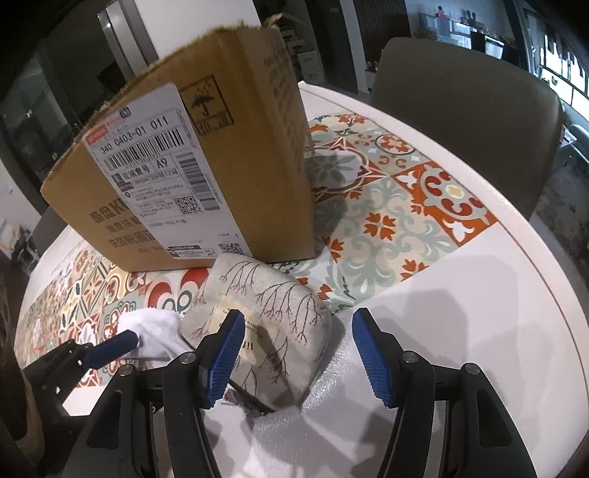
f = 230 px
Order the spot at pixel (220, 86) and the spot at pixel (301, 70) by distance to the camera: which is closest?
the spot at pixel (220, 86)

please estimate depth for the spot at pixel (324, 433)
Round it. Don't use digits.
ten centimetres

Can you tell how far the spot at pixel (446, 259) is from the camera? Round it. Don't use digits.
fourteen centimetres

